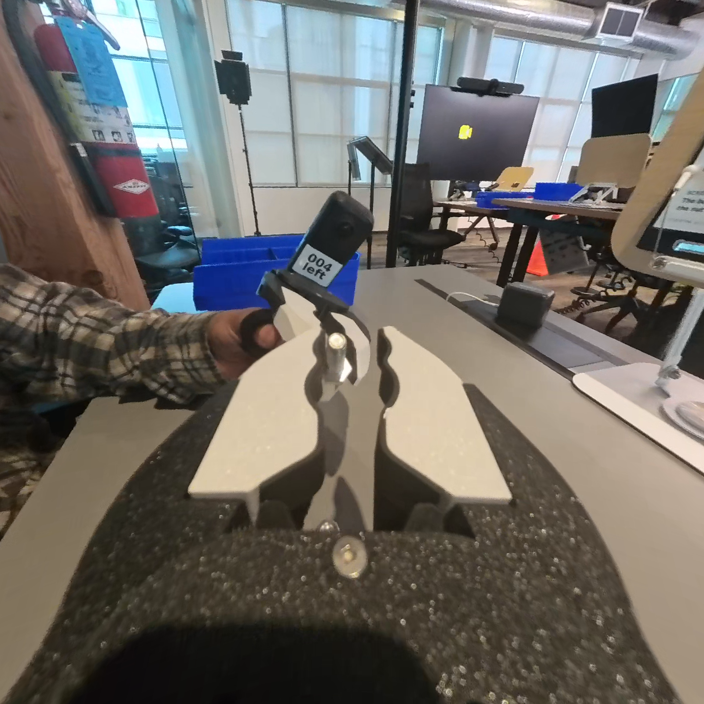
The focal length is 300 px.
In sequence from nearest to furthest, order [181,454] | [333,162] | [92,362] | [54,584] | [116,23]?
[181,454], [54,584], [92,362], [116,23], [333,162]

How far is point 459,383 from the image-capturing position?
9.4cm

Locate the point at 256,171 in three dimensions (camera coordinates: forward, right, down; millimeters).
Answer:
(4489, -1446, -2739)

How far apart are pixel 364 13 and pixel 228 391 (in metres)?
5.91

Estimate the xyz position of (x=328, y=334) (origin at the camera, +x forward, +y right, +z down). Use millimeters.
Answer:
(225, -18, -14)

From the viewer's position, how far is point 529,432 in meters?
0.31

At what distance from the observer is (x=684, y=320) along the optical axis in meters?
0.33

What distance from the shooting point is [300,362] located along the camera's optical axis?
10.2cm

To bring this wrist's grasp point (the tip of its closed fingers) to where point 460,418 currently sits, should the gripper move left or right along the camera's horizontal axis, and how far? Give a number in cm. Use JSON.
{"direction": "right", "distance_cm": 3.0}

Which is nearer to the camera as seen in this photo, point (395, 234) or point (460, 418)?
point (460, 418)

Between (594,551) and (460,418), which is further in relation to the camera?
(460,418)

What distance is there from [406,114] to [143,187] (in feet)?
3.28

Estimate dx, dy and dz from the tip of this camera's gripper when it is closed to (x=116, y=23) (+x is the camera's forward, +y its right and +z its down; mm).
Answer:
(3153, -2630, -3656)

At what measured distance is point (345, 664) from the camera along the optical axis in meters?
0.04

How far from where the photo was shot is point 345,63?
164.80 inches

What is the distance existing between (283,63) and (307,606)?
5.64 meters

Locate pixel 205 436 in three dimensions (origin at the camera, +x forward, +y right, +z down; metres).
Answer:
(0.075, -0.037, 0.021)

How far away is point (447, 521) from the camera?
2.52 inches

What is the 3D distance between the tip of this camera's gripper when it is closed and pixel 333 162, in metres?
5.53

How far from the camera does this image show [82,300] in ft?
1.13

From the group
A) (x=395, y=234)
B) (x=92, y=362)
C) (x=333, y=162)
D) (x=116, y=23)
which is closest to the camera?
(x=92, y=362)

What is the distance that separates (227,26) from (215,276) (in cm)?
517.4

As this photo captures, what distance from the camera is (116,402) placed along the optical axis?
13.24 inches

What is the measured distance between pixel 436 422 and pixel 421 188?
3.11 metres

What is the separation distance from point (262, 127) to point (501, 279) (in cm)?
403.2

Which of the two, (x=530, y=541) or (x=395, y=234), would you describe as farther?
(x=395, y=234)

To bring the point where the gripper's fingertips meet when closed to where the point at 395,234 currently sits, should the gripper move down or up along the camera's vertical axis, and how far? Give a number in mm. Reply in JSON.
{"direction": "up", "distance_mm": 539}
